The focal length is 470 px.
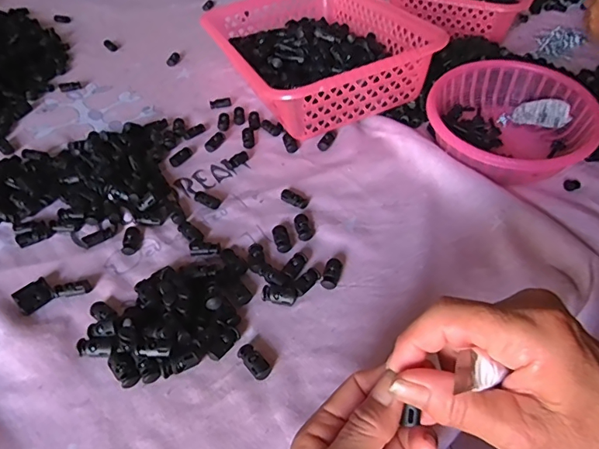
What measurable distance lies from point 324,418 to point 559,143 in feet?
1.351

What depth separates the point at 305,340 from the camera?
359 millimetres

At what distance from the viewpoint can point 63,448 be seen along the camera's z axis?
302 millimetres

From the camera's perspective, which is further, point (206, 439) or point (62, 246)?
point (62, 246)

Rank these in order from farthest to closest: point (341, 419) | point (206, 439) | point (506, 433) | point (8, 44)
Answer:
point (8, 44) → point (206, 439) → point (341, 419) → point (506, 433)

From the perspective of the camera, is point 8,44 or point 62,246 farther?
point 8,44

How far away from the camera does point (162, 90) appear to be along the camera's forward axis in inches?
24.97

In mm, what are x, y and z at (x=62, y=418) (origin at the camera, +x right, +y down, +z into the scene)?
(-162, 133, 315)

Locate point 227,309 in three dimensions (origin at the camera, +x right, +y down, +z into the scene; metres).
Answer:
(-0.057, 0.067, 0.370)

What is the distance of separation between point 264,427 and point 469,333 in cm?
16.1

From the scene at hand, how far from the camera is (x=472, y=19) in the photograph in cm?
66.0

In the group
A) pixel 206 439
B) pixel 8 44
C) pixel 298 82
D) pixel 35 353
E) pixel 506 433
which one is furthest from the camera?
pixel 8 44

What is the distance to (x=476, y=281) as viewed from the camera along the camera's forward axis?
0.395 meters

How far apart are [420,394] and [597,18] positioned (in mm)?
606

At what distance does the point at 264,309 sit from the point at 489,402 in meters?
0.202

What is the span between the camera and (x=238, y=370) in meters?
0.340

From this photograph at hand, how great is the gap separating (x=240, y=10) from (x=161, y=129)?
232mm

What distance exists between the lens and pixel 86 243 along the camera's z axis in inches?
16.72

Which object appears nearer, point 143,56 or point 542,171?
point 542,171

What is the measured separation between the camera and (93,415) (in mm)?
316

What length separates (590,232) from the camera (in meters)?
0.424

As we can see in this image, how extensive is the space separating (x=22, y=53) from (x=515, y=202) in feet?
2.167

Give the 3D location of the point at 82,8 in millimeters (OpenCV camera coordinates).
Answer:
(-381, -377, 832)
